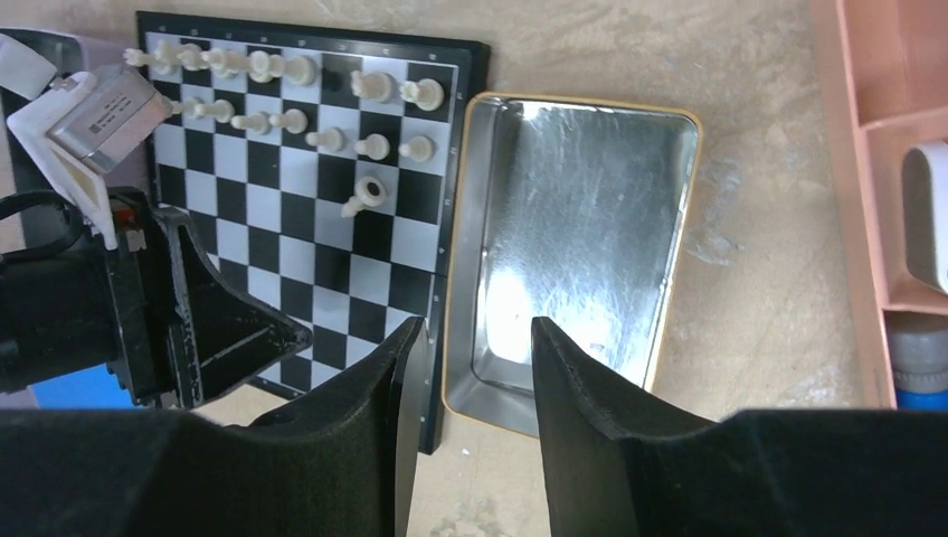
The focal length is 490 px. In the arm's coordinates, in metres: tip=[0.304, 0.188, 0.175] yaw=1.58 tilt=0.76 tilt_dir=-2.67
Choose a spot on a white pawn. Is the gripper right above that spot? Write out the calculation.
White pawn: pixel (373, 145)
Going straight down, the gripper lands at: (584, 245)
Offset right in the picture ≈ -0.129 m
Offset up in the picture ≈ 0.059 m
Picture right, in the arm's axes = (cos(yaw), sin(yaw)) = (cos(1.58), sin(1.58)) = (-0.009, 1.000)
Picture up, in the arm's axes = (-sin(yaw), cos(yaw)) = (-1.000, -0.009)
Move = offset right · picture right + offset up · picture up = -0.129 · (-0.009, 1.000) + 0.059 · (-1.000, -0.009) = (-0.058, -0.130) m
Target = tip + move = (0.304, 0.188) + (-0.058, -0.130) = (0.246, 0.058) m
Distance to move = √((-0.058)² + (-0.130)²) = 0.142 m
Lined up (within 0.02 m)? 0.142 ≥ 0.02, so no
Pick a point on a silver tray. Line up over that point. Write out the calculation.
Silver tray: pixel (577, 167)
Going straight down, the gripper lands at: (584, 245)
Offset right in the picture ≈ -0.006 m
Offset up in the picture ≈ 0.046 m
Picture right, in the arm's axes = (cos(yaw), sin(yaw)) = (cos(1.58), sin(1.58)) = (-0.009, 1.000)
Picture up, in the arm's axes = (-sin(yaw), cos(yaw)) = (-1.000, -0.009)
Move = offset right · picture right + offset up · picture up = -0.006 · (-0.009, 1.000) + 0.046 · (-1.000, -0.009) = (-0.046, -0.006) m
Target = tip + move = (0.304, 0.188) + (-0.046, -0.006) = (0.258, 0.182) m
Distance to move = √((-0.046)² + (-0.006)²) = 0.046 m
Already lined up (within 0.02 m)? 0.046 ≥ 0.02, so no
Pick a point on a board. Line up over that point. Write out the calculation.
Board: pixel (350, 273)
Going straight down, the gripper lands at: (584, 245)
Offset right in the picture ≈ -0.160 m
Offset up in the picture ≈ -0.029 m
Picture right, in the arm's axes = (cos(yaw), sin(yaw)) = (cos(1.58), sin(1.58)) = (-0.009, 1.000)
Picture up, in the arm's axes = (-sin(yaw), cos(yaw)) = (-1.000, -0.009)
Move = offset right · picture right + offset up · picture up = -0.160 · (-0.009, 1.000) + (-0.029) · (-1.000, -0.009) = (0.030, -0.160) m
Target = tip + move = (0.304, 0.188) + (0.030, -0.160) = (0.334, 0.028) m
Distance to move = √(0.030² + (-0.160)²) = 0.163 m
Already lined up (within 0.02 m)? 0.163 ≥ 0.02, so no
